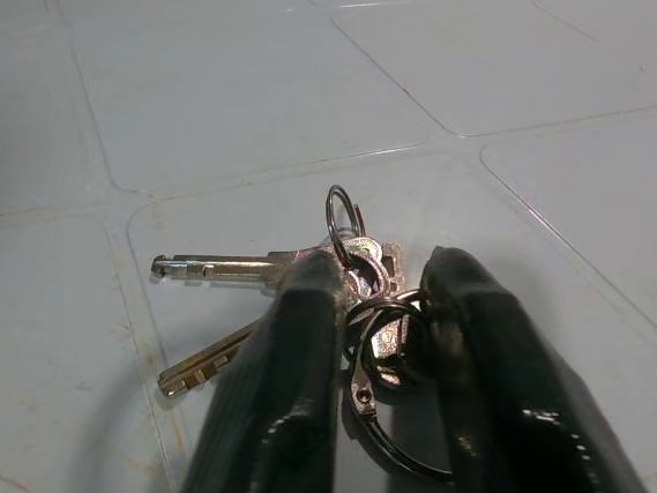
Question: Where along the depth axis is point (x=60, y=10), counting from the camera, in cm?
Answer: 22.1 centimetres

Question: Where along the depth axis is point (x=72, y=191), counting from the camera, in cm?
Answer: 14.3 centimetres

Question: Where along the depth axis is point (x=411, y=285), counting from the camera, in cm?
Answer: 12.4 centimetres

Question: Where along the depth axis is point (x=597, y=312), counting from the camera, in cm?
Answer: 11.9 centimetres

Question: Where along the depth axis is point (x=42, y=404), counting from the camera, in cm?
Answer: 10.0 centimetres

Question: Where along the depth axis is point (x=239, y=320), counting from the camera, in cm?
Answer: 11.4 centimetres

